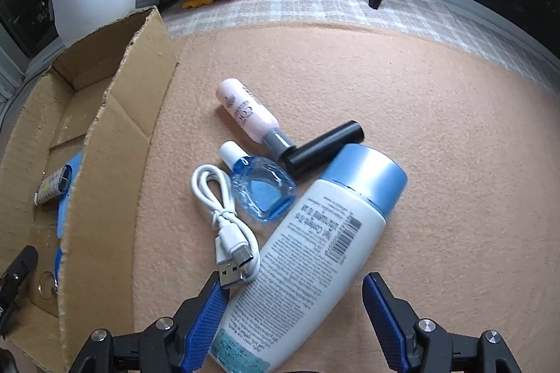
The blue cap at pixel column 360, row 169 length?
4.0 cm

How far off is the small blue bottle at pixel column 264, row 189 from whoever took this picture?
13.6 cm

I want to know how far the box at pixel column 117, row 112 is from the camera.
10.3 cm

